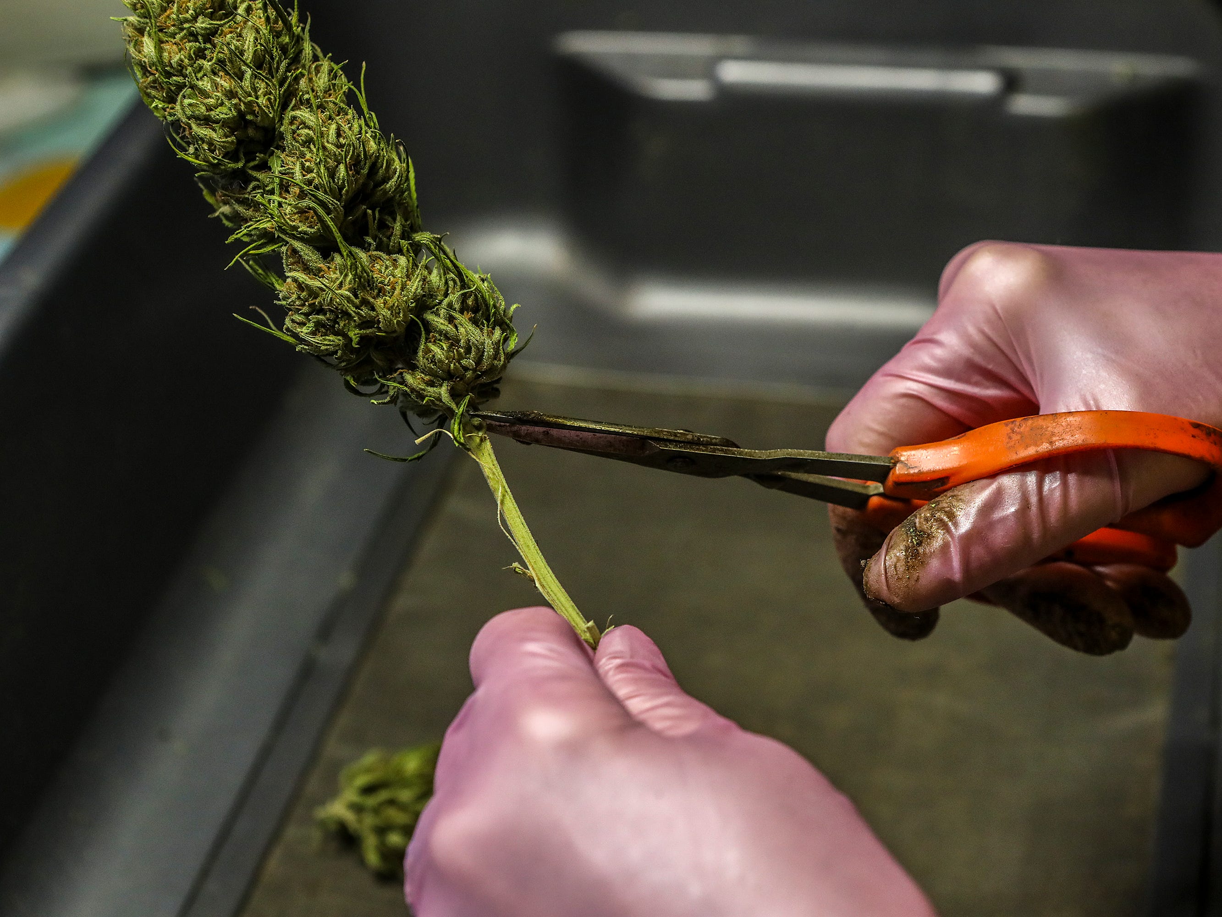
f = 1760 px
the pruning scissors at pixel column 934, row 466 camera range (cm)	38
depth at the green cannabis flower at pixel column 381, row 804 (cm)	46
viewer distance to the metal scissor blade at pixel column 675, row 449 (cm)	37
Euclidean distance the pruning scissors at pixel column 934, row 466 to the green cannabis flower at pixel column 381, row 804 (cm)	18
excess range of the surface at column 1142, row 783 relative to the green stem at pixel column 524, row 538 (cm)	10
depth to the surface at column 43, row 329 (cm)	46
